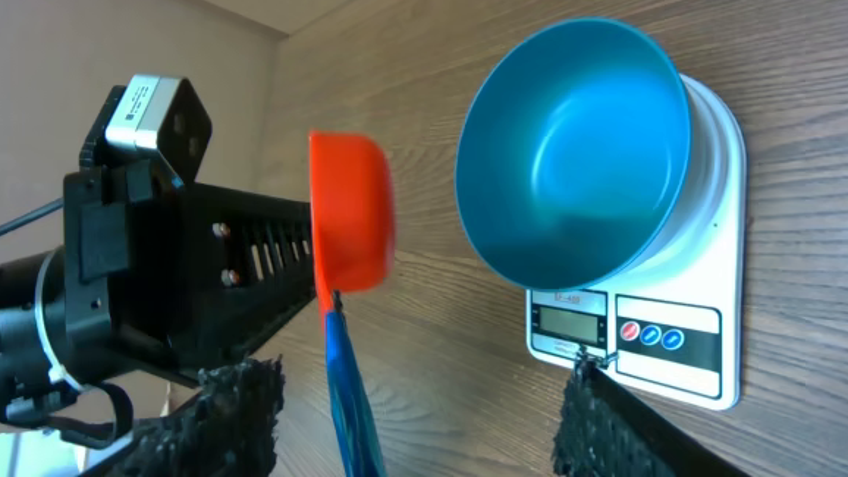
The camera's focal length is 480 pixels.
### Operator question: how far should I jog the arm left/right and up/down to center on the scoop at column 349, row 175?
Left 2.7 cm, then up 1.3 cm

### Euclidean distance, fingertips → the white scale at column 659, row 317?
26.5 cm

### Is the blue bowl at column 574, row 141 leftwards compared to the claw? Answer yes or no.
No

### Can you tell how far the scoop at column 349, row 175 is from the camera?
16.7 cm

### What's the along-axis gap between the gripper tips and the blue bowl at column 574, row 141?
27.0 cm

